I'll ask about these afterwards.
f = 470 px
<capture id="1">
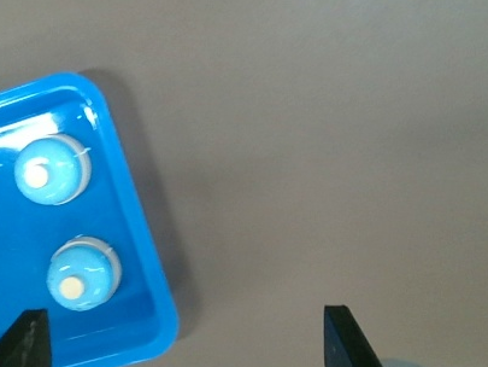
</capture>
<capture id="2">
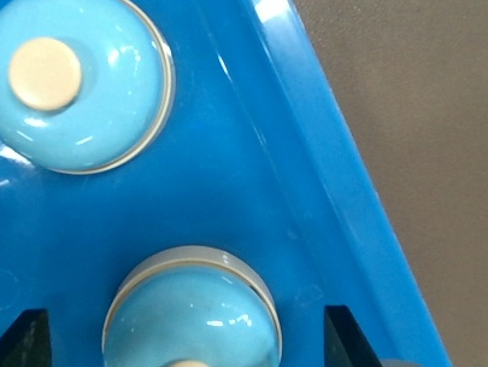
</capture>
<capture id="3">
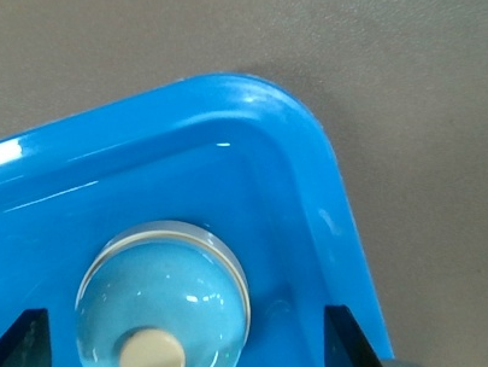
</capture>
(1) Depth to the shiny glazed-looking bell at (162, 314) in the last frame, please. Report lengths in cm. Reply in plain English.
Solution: I'd estimate 14.7 cm.
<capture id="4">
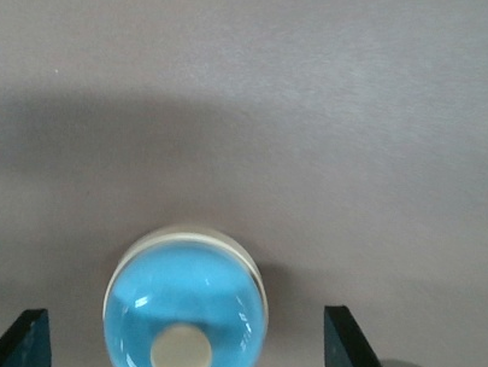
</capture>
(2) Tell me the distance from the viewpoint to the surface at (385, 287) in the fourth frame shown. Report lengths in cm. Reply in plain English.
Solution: Depth: 19.7 cm.
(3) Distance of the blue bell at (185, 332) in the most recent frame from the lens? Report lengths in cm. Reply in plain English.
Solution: I'd estimate 15.5 cm.
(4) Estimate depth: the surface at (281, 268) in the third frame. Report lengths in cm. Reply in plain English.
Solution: I'd say 18.3 cm.
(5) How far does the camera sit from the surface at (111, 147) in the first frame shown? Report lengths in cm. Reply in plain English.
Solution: Maybe 38.6 cm.
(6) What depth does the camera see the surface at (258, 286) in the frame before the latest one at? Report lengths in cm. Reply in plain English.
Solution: Somewhere near 18.5 cm.
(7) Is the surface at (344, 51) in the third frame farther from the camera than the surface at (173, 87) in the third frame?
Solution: yes
